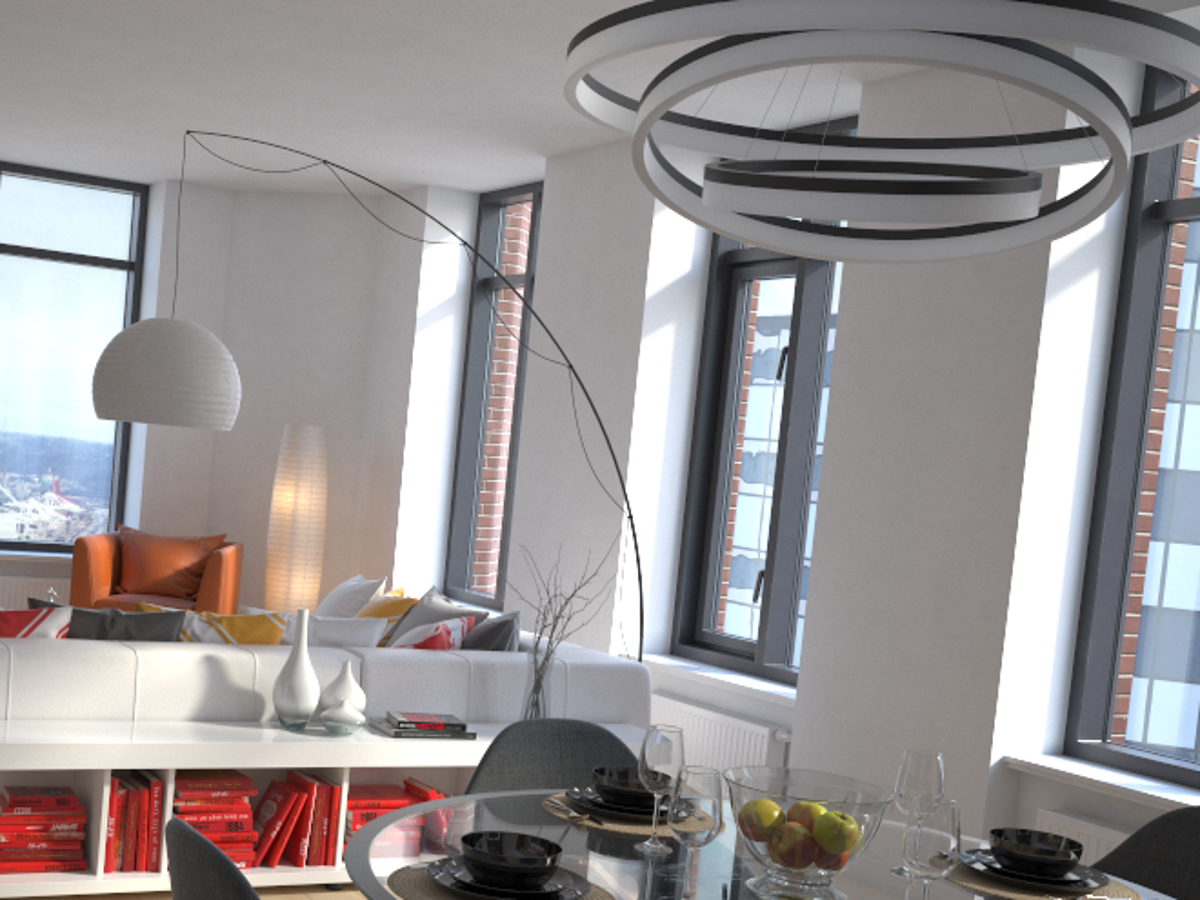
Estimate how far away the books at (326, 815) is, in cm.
532.2
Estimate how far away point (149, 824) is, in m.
5.051
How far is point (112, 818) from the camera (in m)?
4.995
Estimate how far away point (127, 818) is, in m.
5.031
